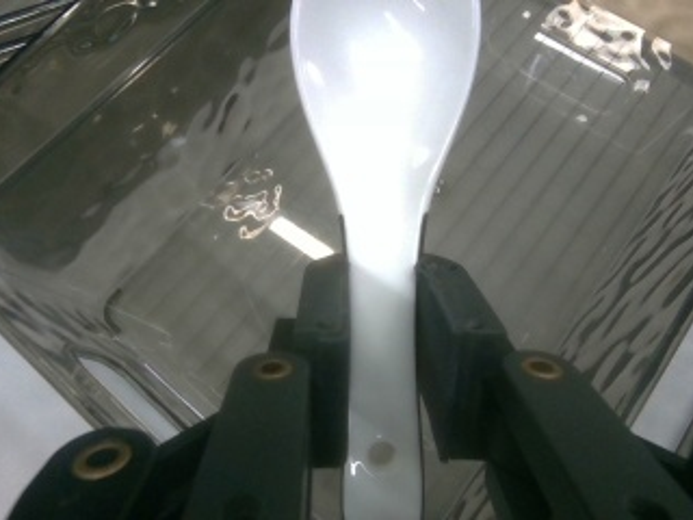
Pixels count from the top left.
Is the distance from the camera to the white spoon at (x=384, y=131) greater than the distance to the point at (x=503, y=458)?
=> yep
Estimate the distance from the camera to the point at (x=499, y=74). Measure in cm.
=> I'd estimate 21.9 cm.
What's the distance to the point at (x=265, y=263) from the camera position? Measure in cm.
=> Somewhere near 19.1 cm.
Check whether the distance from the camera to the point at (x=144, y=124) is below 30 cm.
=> yep
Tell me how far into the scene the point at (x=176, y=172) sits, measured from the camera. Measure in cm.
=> 17.7 cm.
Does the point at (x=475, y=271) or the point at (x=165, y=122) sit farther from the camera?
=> The farther one is the point at (x=475, y=271).
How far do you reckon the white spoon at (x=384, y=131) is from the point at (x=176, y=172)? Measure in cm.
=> Straight line: 11.5 cm.
